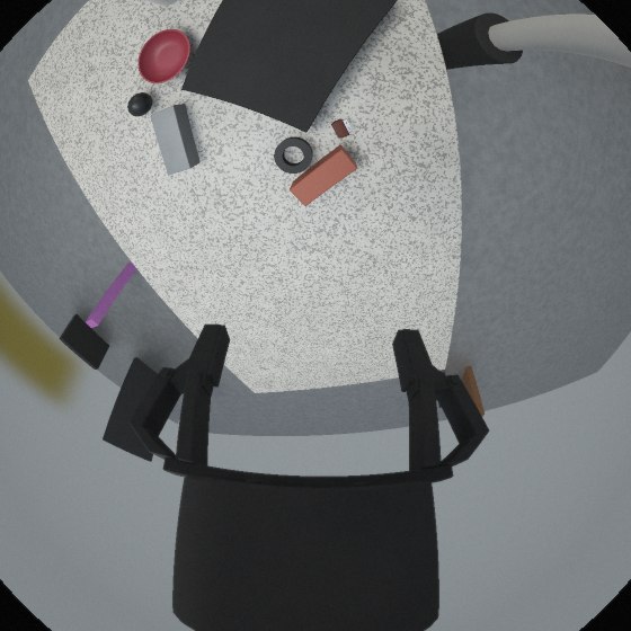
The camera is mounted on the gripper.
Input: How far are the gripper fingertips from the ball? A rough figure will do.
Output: Approximately 0.43 meters
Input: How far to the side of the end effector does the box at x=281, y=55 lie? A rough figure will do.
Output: Left 0.04 meters
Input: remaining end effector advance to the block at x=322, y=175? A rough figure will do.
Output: Approximately 0.29 meters
